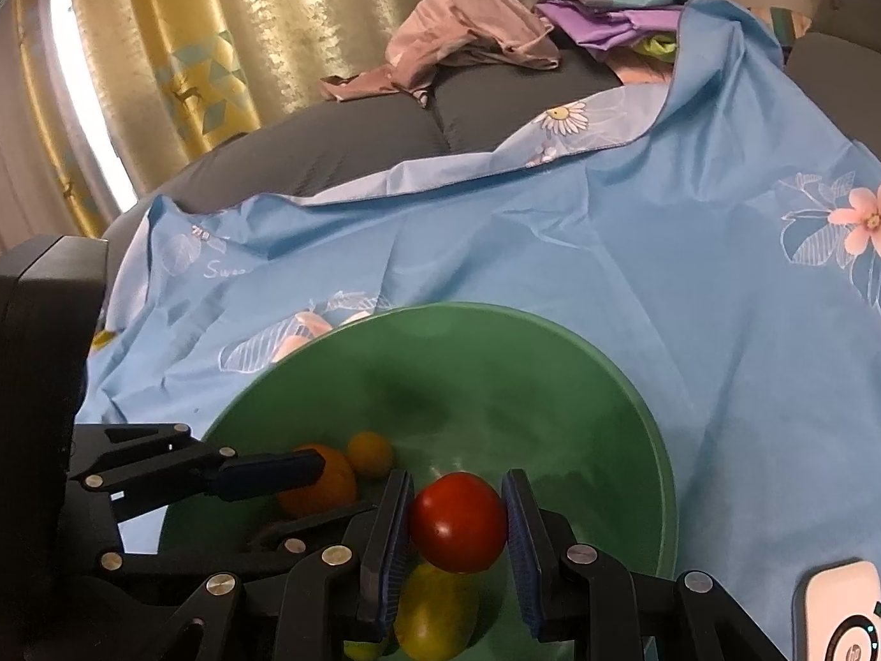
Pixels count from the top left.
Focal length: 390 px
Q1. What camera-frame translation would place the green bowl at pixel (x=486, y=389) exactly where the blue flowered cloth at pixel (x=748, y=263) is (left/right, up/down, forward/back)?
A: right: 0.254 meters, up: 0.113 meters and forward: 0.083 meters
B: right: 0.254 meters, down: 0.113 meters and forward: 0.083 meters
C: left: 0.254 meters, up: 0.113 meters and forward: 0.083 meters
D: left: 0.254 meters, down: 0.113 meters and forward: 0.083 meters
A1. A

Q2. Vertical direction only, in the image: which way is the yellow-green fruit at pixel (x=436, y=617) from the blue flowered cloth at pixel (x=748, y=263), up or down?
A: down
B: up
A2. A

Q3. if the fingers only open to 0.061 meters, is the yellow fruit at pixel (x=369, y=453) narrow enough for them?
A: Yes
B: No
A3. A

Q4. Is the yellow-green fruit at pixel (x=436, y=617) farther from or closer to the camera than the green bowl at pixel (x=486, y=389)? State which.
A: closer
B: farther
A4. A

